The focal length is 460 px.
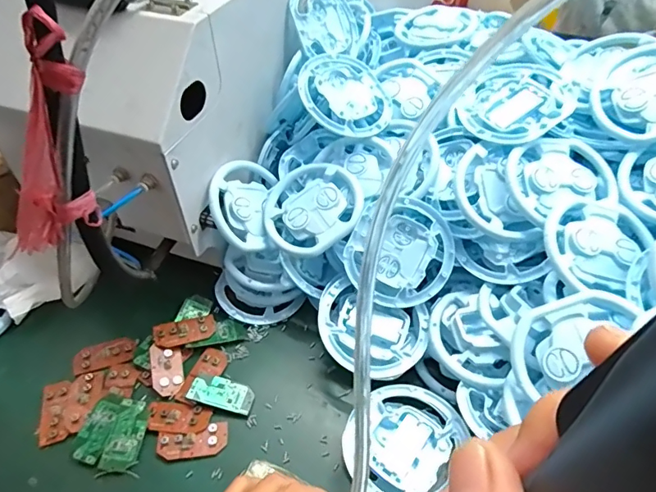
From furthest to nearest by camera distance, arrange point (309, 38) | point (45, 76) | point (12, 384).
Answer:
point (309, 38)
point (12, 384)
point (45, 76)

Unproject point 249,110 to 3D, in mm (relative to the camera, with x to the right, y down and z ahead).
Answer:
(-84, -146, 499)

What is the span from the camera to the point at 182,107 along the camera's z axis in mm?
393

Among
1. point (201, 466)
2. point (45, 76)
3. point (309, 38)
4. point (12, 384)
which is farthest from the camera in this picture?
point (309, 38)

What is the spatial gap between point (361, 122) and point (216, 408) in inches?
12.81

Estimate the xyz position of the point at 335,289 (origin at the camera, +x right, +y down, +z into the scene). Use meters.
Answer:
(0.008, 0.044, 0.460)

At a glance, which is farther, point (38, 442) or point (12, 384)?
point (12, 384)

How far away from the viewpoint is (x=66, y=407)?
17.21 inches

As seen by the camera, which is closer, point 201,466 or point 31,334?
point 201,466

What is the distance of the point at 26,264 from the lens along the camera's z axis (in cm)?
49.9

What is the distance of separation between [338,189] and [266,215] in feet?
0.260

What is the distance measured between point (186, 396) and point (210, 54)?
314mm

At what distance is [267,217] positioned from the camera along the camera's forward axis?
0.483 metres

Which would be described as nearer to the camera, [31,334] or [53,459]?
[53,459]

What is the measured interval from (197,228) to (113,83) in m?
0.153

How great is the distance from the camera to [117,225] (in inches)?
20.23

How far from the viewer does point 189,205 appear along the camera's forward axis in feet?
1.453

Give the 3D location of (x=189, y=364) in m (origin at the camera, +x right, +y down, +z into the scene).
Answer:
(-0.141, 0.121, 0.474)

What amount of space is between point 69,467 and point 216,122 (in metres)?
0.339

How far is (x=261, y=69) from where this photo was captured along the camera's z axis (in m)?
0.501

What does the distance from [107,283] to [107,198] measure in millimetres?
137

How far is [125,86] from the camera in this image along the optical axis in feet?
1.455

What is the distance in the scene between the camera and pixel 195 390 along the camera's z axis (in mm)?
440
